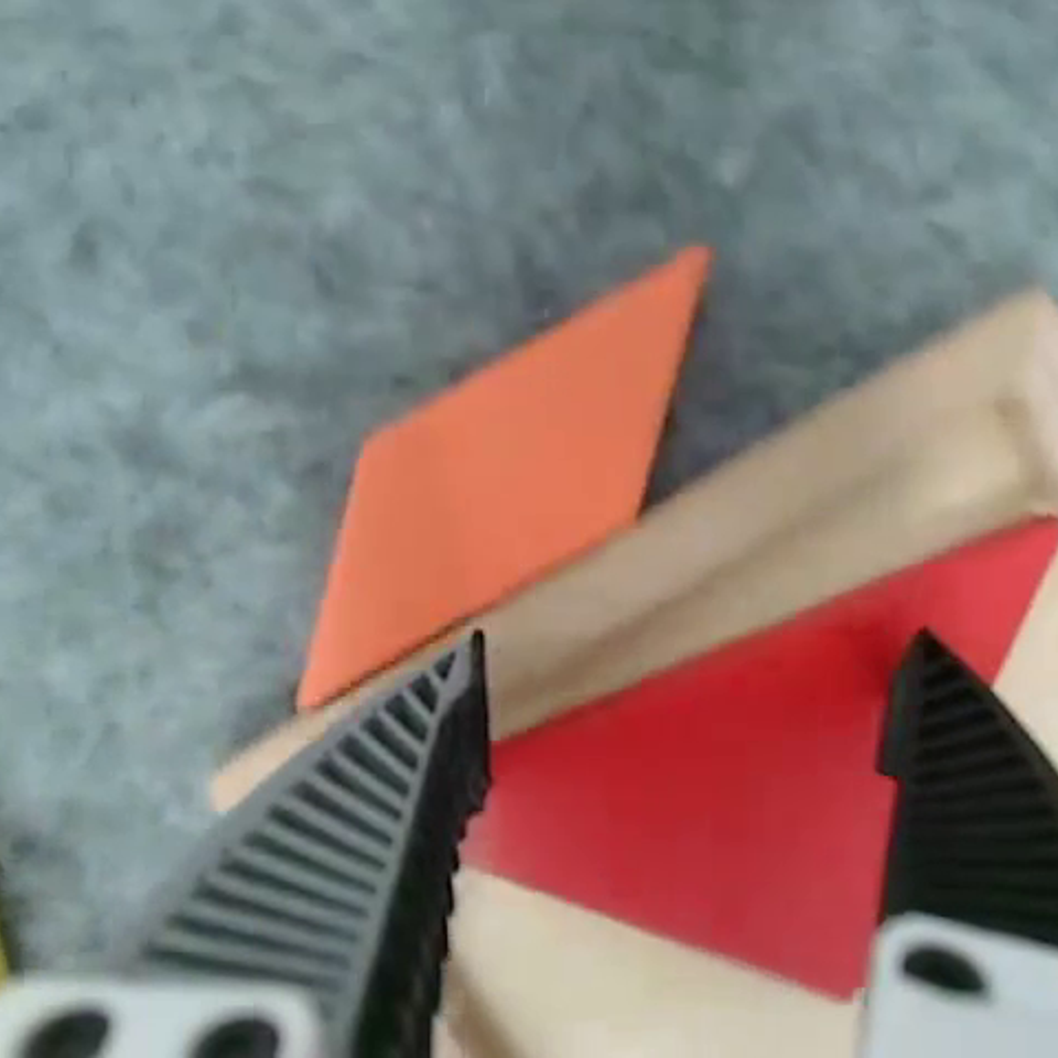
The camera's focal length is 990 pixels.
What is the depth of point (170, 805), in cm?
12.9
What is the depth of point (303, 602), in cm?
12.5
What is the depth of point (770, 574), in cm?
12.2
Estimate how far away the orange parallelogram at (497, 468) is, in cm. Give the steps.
Actual span ~ 2.5 cm
Opposite edges: (450, 388), (553, 565)
Span in pixels = sqrt((553 - 450)**2 + (565 - 388)**2) = 205 px
Distance from the camera = focal length * actual span / span in pixels = 990 * 2.5 / 205 = 12.1 cm
